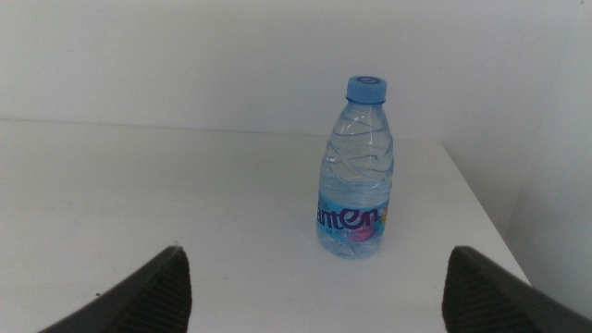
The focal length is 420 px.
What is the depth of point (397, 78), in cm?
60.4
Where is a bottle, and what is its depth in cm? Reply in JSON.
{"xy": [358, 162], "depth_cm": 35.2}
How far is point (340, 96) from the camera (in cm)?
62.1
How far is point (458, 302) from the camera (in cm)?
10.9
